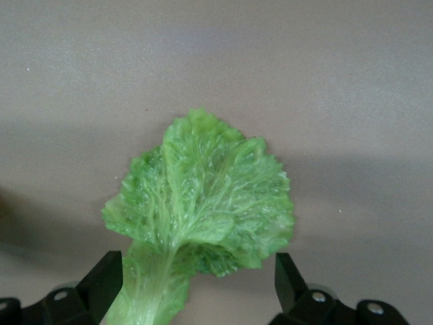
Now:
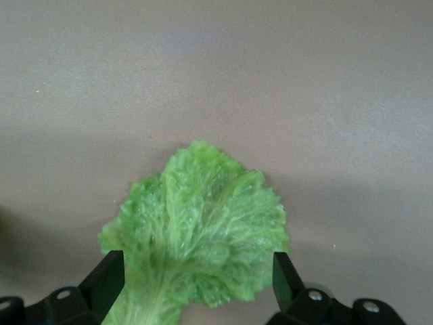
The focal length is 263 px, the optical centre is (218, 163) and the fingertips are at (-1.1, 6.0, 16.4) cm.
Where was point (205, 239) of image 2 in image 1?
[208, 209]
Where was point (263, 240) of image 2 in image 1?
[267, 208]
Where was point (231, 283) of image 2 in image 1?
[237, 252]
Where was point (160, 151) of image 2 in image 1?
[158, 124]
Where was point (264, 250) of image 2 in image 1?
[269, 218]
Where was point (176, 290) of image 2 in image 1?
[183, 261]
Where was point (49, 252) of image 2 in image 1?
[55, 231]
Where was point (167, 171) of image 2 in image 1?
[165, 142]
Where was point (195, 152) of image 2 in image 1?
[192, 121]
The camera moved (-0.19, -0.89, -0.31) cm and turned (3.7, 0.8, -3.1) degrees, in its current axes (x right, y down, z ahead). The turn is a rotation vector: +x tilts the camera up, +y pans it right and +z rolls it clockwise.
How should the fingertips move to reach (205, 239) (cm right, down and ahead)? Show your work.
In image 1: (208, 209)
Lens distortion: small
With the camera's turn undone = (208, 209) rotated by (-3.7, -0.8, 3.1) degrees = (201, 226)
Parallax in y = 226 - 239 = -13 px
Pixels from centre = 226 - 163 = 63 px
Depth = (focal length · move down - pixels from centre · move ahead) / parallax = (263 · (-0.89) - 63 · (-0.31)) / (-13) = (-234.07 - (-19.53)) / (-13) = -214.54 / (-13) = 16.5 cm
Right of the camera = (x - centre x) · depth / focal length = (205 - 218) · 16.5 / 263 = -0.8 cm
Down from the camera = (y - centre y) · depth / focal length = (239 - 163) · 16.5 / 263 = 4.8 cm
From the fingertips = (right, down, depth) - fingertips = (-0.8, 4.8, 16.5) - (-1.1, 6.0, 16.4) = (0.3, -1.2, 0.1) cm
Would closing now pinch that exact spot? maybe
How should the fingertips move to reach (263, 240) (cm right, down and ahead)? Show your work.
In image 1: (267, 208)
Lens distortion: small
With the camera's turn undone = (267, 208) rotated by (-3.7, -0.8, 3.1) degrees = (261, 228)
Parallax in y = 228 - 240 = -12 px
Pixels from centre = 228 - 163 = 65 px
Depth = (focal length · move down - pixels from centre · move ahead) / parallax = (263 · (-0.89) - 65 · (-0.31)) / (-12) = (-234.07 - (-20.15)) / (-12) = -213.92 / (-12) = 17.8 cm
Right of the camera = (x - centre x) · depth / focal length = (263 - 218) · 17.8 / 263 = 3.0 cm
Down from the camera = (y - centre y) · depth / focal length = (240 - 163) · 17.8 / 263 = 5.2 cm
From the fingertips = (right, down, depth) - fingertips = (3.0, 5.2, 17.8) - (-1.1, 6.0, 16.4) = (4.1, -0.8, 1.4) cm
Would closing now pinch that exact spot? maybe
